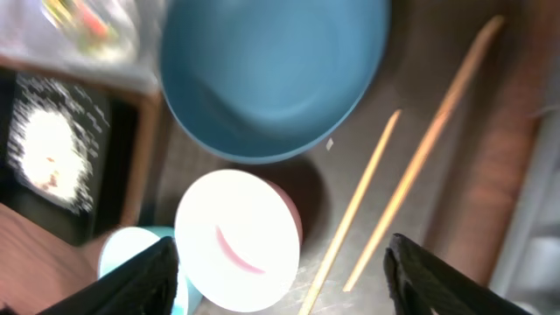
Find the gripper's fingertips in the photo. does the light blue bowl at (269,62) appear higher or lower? Higher.
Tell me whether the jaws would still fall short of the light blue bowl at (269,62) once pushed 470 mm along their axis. No.
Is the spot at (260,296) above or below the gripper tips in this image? Below.
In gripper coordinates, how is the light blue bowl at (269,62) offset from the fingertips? Left: 10 mm / up: 39 mm / forward: 217 mm.
